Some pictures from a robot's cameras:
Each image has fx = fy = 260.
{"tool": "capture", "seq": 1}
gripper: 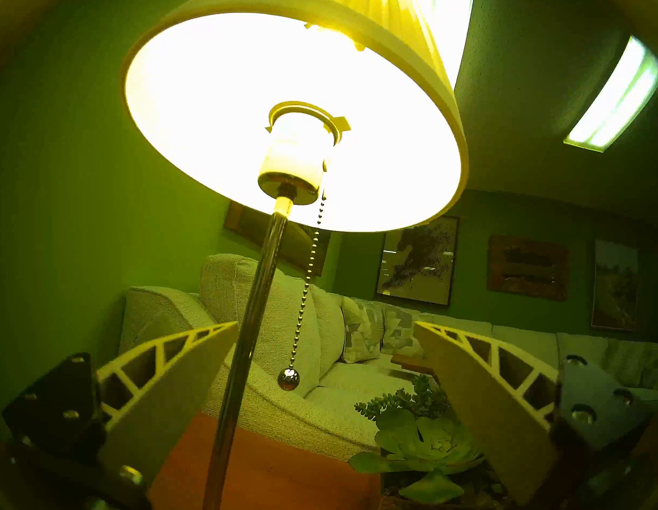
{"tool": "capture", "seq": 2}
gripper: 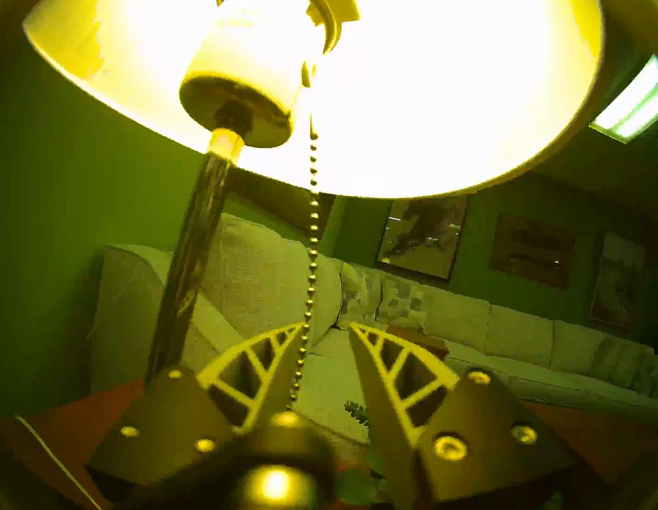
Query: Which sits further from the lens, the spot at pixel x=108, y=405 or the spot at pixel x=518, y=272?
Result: The spot at pixel x=518, y=272.
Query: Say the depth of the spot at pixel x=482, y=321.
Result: 217.2 centimetres.
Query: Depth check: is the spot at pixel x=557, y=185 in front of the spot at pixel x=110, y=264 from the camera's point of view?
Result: Nope.
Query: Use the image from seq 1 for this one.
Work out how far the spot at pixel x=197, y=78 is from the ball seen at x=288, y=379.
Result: 18.7 centimetres.
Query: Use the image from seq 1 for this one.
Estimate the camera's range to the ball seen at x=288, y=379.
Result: 15.5 centimetres.
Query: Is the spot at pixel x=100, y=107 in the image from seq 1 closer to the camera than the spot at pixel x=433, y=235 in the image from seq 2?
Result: Yep.
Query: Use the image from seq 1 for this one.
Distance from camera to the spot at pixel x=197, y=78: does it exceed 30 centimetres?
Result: Nope.
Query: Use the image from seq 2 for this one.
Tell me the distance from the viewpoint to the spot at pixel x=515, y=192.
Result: 248.5 centimetres.
